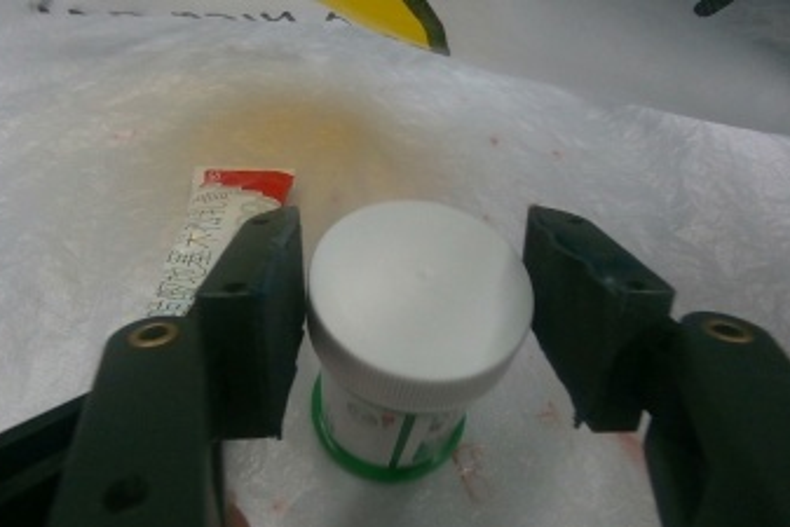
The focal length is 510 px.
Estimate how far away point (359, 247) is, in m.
0.085
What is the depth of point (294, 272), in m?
0.089
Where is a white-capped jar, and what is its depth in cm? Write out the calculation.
Position in the image: (418, 310)
Opposite edges: (310, 339), (523, 339)
Size in pixels = 523 - 310 = 213 px
Actual size ~ 3.2 cm
Depth = focal length * actual size / size in pixels = 510 * 3.2 / 213 = 7.7 cm
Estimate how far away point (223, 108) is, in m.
0.195
